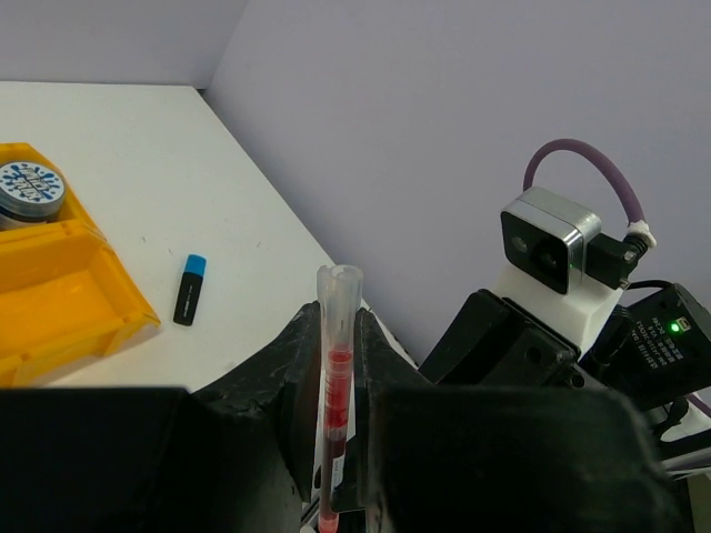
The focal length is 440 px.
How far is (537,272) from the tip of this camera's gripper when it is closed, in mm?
119

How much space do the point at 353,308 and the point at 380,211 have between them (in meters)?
0.64

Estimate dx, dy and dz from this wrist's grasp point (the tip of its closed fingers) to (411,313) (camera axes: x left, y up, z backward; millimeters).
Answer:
(-108, -62, -650)

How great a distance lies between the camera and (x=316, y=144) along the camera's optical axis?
0.79m

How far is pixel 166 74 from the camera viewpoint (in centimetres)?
78.3

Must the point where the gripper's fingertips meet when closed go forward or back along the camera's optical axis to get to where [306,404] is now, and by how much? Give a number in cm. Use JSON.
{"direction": "back", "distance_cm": 4.7}

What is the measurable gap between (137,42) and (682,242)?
2.772ft

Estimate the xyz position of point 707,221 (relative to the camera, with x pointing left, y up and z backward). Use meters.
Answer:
(-0.434, 0.061, -0.533)

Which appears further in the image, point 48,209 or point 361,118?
point 361,118

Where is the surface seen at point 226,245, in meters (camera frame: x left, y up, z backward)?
(0.198, 0.038, -0.668)

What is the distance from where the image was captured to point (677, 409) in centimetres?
31.6

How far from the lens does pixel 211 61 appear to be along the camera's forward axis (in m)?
0.83

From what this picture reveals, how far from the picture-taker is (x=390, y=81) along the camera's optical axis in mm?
685

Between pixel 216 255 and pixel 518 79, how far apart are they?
49.5 centimetres

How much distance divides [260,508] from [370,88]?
72.1 centimetres

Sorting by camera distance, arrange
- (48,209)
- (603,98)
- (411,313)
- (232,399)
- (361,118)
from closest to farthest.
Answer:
(232,399)
(48,209)
(603,98)
(361,118)
(411,313)

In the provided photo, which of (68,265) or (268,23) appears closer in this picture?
(68,265)

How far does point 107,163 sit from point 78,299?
23.3 cm

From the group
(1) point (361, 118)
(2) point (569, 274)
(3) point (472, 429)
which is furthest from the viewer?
(1) point (361, 118)

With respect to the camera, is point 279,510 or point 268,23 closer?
point 279,510

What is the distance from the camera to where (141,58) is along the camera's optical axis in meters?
0.72

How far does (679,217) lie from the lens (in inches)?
21.49

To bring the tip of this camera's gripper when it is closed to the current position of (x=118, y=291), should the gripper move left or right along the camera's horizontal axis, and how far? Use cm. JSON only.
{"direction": "left", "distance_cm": 26.3}

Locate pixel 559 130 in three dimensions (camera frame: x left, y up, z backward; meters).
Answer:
(-0.276, 0.189, -0.586)

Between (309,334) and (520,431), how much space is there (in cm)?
8.7

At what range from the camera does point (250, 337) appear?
602mm

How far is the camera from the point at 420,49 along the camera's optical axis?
64.6 cm
